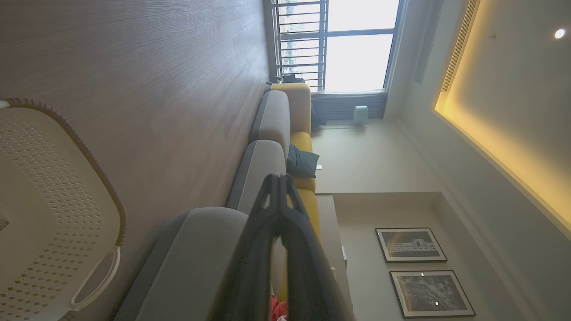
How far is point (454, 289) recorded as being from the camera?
1.812 meters

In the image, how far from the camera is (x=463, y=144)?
7.691ft

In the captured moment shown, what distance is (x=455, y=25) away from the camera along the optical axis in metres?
2.392

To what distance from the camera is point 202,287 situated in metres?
0.523

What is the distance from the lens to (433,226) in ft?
7.649

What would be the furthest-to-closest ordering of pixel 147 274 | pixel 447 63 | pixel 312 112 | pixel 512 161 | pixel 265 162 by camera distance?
pixel 312 112
pixel 447 63
pixel 512 161
pixel 265 162
pixel 147 274

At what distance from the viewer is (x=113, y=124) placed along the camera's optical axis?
566 millimetres

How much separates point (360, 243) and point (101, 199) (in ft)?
7.697

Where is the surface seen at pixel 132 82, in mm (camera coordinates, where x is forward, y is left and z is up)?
(640, 454, 214)

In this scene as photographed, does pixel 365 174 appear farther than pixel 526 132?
Yes

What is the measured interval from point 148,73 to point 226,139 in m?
0.748

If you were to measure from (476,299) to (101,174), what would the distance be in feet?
8.785

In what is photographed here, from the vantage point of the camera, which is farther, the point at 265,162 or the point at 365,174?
the point at 365,174

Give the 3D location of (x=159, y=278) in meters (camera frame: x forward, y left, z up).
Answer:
(0.540, 0.315, -0.318)

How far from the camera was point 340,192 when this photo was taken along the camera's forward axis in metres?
2.472

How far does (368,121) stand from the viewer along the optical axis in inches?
146.88

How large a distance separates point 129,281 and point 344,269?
5.201 ft

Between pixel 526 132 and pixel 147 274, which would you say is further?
pixel 526 132

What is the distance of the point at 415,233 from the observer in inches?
89.04

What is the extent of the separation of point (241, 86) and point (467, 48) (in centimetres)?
263.9

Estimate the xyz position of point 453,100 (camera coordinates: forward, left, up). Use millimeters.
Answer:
(2631, -2108, 671)

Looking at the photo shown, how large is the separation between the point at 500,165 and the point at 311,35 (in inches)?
112.92

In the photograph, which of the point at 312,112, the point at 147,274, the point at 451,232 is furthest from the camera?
the point at 312,112
